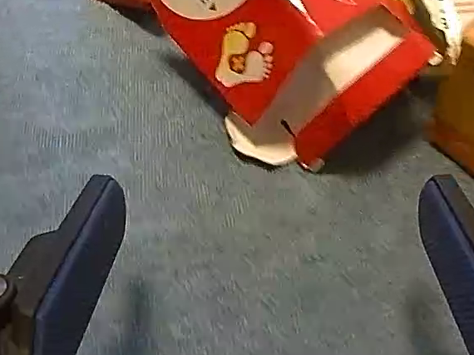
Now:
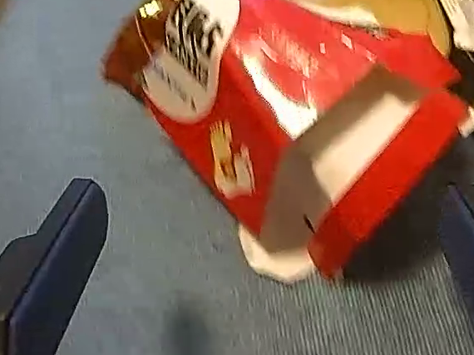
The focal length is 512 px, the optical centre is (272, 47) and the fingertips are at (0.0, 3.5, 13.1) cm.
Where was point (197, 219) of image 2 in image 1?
[185, 111]
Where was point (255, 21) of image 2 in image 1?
out of view
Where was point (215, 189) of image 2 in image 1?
[213, 83]
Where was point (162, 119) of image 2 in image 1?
[170, 19]
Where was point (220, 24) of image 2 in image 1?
out of view
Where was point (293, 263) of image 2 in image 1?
[276, 151]
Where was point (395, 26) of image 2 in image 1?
out of view
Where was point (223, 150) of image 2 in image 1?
[237, 45]
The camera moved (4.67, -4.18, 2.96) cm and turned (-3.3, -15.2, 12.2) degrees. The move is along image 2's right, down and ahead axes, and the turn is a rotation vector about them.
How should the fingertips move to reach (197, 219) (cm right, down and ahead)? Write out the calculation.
In image 1: (185, 111)
Lens distortion: small
With the camera's turn undone = (185, 111) rotated by (3.3, 15.2, -12.2) degrees = (333, 83)
Disparity in x = 333 - 197 = 136 px
Pixels from centre = 333 - 272 = 61 px
Depth = (focal length · move right - pixels from centre · move ahead) / disparity = (512 · 4.67 - 61 · 2.96) / 136 = (2391.04 - 180.56) / 136 = 2210.48 / 136 = 16.3 cm
Right of the camera ≈ -2.5 cm
Down from the camera ≈ 5.7 cm
From the fingertips = (right, down, depth) - fingertips = (-2.5, 5.7, 16.3) - (0.0, 3.5, 13.1) = (-2.5, 2.2, 3.2) cm
Between the fingers? no
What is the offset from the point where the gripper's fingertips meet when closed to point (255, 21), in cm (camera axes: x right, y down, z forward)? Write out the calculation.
In image 1: out of view, so can't triangulate
Estimated depth ≈ 14.0 cm
Right of the camera = (x - centre x) · depth / focal length = (255 - 272) · 14.0 / 512 = -0.5 cm
Down from the camera = (y - centre y) · depth / focal length = (21 - 47) · 14.0 / 512 = -0.7 cm
From the fingertips = (right, down, depth) - fingertips = (-0.5, -0.7, 14.0) - (0.0, 3.5, 13.1) = (-0.5, -4.2, 0.9) cm
Between the fingers? no
